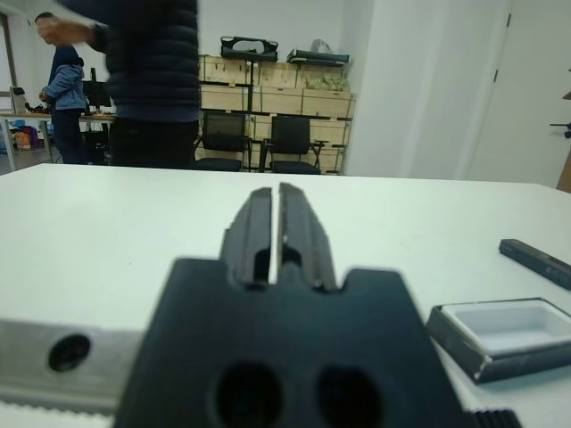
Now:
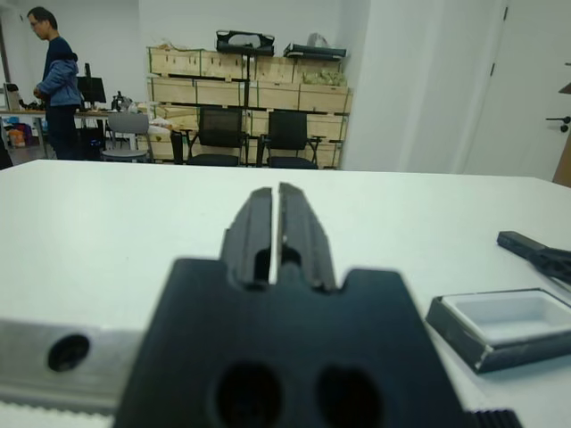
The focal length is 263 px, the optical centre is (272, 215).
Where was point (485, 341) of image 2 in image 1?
[485, 351]
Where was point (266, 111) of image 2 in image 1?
[269, 115]
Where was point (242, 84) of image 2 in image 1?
[245, 89]
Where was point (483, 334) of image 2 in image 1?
[482, 345]
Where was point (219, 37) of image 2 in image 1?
[224, 42]
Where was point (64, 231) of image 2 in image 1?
[66, 235]
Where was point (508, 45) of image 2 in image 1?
[511, 52]
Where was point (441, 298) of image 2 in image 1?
[440, 307]
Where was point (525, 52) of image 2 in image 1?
[528, 58]
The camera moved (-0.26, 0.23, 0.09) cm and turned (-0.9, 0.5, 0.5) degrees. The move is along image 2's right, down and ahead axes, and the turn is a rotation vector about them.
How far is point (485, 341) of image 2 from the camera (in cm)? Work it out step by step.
Match in image 1: (485, 351)
Lens distortion: small
With the camera's turn undone = (485, 351) rotated by (0.9, -0.5, -0.5) degrees = (481, 343)
Disparity in x = 481 − 485 = -4 px, too small to triangulate
Depth ≈ 18.1 cm
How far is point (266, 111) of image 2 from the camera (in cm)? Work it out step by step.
Match in image 1: (269, 115)
Lens distortion: small
With the camera's turn undone = (269, 115) rotated by (0.9, -0.5, -0.5) degrees = (266, 110)
Disparity in y = 110 − 111 = -1 px, too small to triangulate
Depth ≈ 334.8 cm
